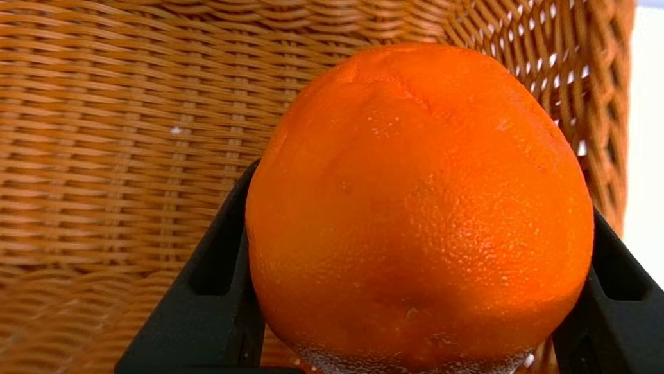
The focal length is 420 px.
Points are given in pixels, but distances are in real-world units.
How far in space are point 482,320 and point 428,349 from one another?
1.1 centimetres

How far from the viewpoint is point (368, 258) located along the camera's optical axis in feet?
0.218

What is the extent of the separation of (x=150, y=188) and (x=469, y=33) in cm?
15.7

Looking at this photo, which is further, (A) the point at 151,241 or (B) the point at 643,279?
(A) the point at 151,241

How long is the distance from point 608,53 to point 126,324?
193 mm

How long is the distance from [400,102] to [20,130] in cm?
18.8

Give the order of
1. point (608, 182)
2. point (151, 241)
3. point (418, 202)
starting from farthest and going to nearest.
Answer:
point (151, 241) > point (608, 182) > point (418, 202)

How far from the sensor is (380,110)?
0.070 meters

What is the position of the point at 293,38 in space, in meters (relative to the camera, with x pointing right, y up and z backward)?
(-0.018, 0.069, -0.197)

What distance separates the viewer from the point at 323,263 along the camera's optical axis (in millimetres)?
70

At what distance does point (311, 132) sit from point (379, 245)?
0.024 m

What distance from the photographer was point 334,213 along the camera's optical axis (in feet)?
0.224

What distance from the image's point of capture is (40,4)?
0.190 m

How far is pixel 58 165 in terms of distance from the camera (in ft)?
0.620

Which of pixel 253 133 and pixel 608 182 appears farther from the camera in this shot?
pixel 253 133

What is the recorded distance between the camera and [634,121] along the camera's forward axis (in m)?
0.217

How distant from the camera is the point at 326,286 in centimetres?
7.0

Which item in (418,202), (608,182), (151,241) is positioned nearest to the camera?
(418,202)

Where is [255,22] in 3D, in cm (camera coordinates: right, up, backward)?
(-3.5, 7.6, -19.4)

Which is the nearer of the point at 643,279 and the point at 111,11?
the point at 643,279

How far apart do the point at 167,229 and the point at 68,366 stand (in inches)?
2.51

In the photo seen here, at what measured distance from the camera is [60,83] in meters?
0.190

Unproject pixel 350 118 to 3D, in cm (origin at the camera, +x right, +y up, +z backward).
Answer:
(0.3, 1.2, -7.1)
